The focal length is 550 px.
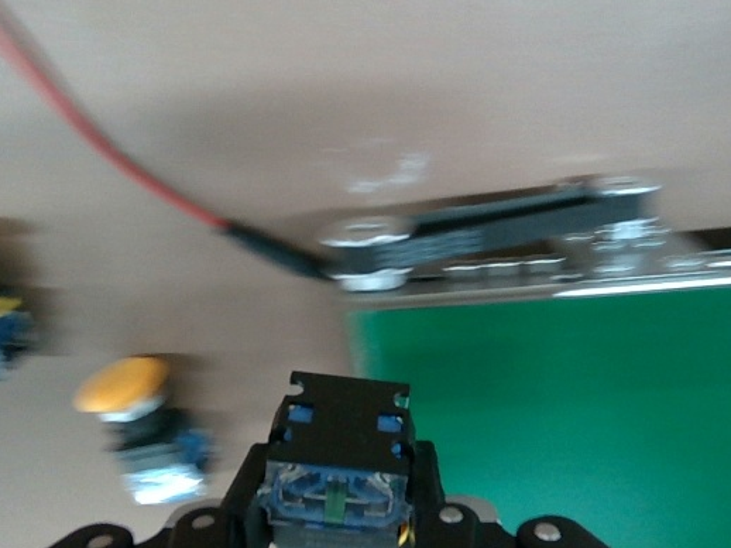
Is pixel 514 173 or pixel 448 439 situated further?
pixel 514 173

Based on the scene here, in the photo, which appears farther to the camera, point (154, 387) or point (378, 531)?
point (154, 387)

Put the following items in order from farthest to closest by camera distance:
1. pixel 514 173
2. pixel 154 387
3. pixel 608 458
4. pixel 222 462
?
1. pixel 222 462
2. pixel 154 387
3. pixel 514 173
4. pixel 608 458

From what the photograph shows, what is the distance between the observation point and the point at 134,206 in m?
0.264

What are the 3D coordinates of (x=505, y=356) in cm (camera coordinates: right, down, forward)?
(5.2, 3.1, 20.3)

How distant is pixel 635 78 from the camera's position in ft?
0.728

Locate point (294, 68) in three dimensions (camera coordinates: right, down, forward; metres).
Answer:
(-0.030, -0.087, 0.232)

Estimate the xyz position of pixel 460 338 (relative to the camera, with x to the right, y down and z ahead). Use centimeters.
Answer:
(3.5, 2.4, 20.1)

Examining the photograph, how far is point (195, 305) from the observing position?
285mm

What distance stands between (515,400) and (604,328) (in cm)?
4.3

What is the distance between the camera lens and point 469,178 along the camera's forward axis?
0.804 ft

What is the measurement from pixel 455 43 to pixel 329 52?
5.2cm

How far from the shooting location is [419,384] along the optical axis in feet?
0.697

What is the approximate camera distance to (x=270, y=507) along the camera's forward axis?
12.8 centimetres

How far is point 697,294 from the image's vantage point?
0.612 feet

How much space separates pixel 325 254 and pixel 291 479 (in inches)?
6.01

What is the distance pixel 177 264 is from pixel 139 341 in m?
0.054

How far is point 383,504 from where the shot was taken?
126 mm

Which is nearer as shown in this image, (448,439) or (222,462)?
(448,439)

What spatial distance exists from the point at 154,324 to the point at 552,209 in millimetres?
208

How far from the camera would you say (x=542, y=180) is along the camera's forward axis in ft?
0.795

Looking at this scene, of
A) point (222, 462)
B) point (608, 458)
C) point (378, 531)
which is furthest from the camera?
point (222, 462)

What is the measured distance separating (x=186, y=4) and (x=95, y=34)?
43mm
